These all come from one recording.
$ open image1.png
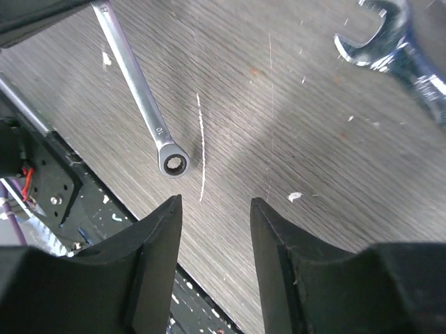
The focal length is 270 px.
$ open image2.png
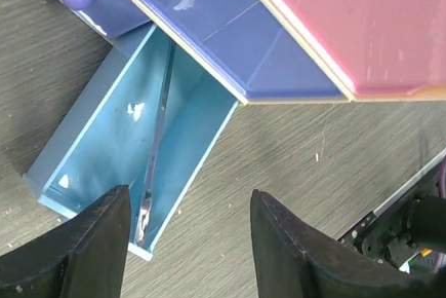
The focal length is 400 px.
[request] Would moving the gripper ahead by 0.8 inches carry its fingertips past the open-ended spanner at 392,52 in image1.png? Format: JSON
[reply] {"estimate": false}
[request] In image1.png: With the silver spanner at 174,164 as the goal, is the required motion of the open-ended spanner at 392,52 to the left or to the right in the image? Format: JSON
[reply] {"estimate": "left"}
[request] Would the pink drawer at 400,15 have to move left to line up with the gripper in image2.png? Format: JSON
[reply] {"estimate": true}
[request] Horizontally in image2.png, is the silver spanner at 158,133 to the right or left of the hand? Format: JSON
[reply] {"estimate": "left"}
